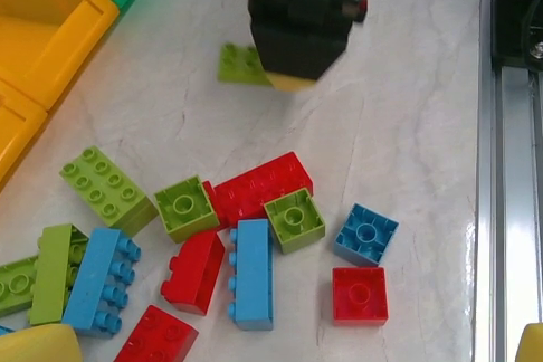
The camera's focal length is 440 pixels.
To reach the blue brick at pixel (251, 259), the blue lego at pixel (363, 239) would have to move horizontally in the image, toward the left.
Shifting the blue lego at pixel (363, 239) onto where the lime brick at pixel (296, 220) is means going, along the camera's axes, 1.8 in to the left, 0.5 in up and 0.3 in forward.
